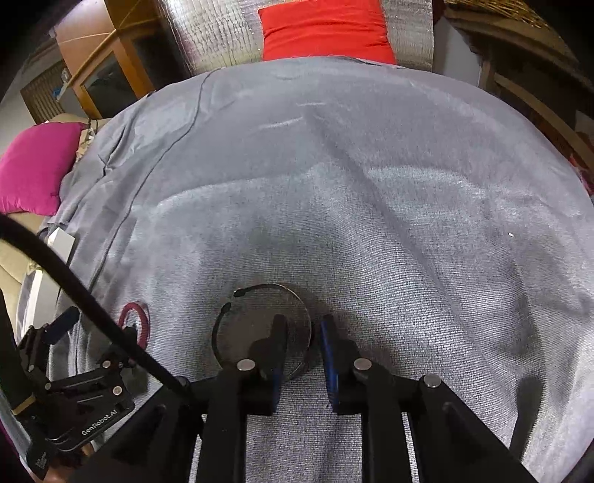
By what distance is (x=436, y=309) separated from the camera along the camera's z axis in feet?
0.35

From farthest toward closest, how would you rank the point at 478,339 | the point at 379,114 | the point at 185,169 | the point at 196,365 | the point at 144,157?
the point at 144,157, the point at 185,169, the point at 379,114, the point at 196,365, the point at 478,339

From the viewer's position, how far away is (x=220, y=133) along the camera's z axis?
28.7cm

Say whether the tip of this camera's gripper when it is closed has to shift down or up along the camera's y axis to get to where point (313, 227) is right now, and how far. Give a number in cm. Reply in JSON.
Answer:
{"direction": "up", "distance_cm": 6.0}

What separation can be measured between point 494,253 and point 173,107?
0.62 meters

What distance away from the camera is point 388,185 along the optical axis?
160mm

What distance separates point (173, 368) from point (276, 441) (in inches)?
3.29

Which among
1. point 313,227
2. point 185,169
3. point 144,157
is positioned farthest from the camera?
point 144,157

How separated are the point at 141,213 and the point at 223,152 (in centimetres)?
13.1

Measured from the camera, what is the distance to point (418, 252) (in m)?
0.13

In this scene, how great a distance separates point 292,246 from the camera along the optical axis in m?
0.15

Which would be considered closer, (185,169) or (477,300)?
(477,300)

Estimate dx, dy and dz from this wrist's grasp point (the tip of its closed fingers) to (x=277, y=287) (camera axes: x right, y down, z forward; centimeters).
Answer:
(-1.5, -2.1, 1.0)

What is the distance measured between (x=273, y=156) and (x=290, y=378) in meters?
0.20

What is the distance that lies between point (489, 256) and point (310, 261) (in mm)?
127

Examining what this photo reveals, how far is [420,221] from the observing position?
0.461 feet

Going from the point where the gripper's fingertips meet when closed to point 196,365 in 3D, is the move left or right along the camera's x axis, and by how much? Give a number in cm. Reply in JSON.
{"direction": "left", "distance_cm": 6.7}

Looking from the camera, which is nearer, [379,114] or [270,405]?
[270,405]

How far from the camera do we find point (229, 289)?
0.477 feet

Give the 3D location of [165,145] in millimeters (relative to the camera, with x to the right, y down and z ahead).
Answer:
(-257, -222, 338)

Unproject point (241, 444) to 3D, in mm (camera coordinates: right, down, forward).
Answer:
(-16, 49, 45)

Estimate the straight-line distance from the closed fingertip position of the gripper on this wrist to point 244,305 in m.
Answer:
0.04

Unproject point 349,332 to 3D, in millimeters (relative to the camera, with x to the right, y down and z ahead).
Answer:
(27, 38, 116)

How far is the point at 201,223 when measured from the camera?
0.611ft

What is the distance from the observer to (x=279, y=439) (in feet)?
0.31

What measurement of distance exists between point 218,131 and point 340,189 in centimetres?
25.2

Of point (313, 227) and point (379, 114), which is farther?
point (379, 114)
